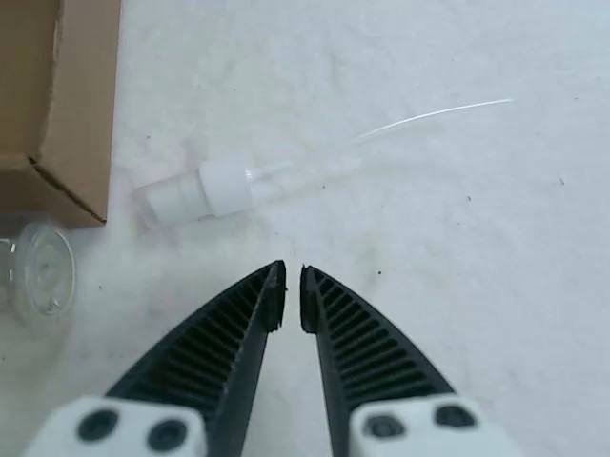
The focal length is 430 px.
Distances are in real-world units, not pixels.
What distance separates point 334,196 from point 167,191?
0.071 m

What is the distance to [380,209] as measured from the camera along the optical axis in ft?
0.634

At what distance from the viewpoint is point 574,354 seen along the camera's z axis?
177 millimetres

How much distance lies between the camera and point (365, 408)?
0.257 ft

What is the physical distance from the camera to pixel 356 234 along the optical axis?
188 millimetres

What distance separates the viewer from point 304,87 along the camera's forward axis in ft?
0.704

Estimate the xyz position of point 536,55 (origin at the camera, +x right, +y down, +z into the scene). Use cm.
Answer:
(11.9, -9.3, 23.1)

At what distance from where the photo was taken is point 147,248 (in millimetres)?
181

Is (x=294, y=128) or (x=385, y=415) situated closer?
(x=385, y=415)

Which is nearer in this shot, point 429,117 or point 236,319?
point 236,319

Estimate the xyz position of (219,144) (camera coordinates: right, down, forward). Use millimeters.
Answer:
(-44, -39, 200)

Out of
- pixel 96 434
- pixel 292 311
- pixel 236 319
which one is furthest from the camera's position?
pixel 292 311

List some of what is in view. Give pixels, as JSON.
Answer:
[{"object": "topless clear bottle", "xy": [43, 271]}]

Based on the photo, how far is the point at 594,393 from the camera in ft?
0.567

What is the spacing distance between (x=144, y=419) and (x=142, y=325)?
0.104m

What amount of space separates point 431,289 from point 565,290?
59 mm

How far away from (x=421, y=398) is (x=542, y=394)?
116 mm

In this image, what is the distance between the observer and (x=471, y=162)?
204 millimetres
